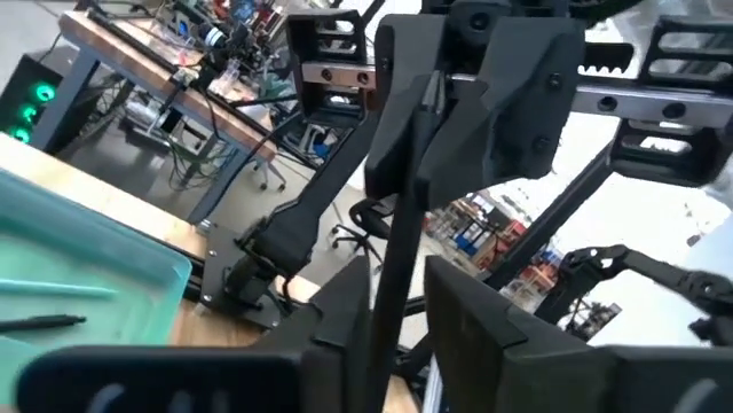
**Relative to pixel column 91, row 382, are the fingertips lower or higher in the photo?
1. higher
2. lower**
1

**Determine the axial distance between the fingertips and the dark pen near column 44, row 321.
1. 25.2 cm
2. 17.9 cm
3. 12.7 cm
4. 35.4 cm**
2

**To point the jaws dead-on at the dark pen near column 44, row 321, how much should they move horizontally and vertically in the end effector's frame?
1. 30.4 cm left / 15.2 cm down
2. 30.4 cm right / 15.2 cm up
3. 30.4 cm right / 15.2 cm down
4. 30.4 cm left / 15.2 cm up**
1

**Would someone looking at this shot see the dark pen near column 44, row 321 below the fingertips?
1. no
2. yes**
2

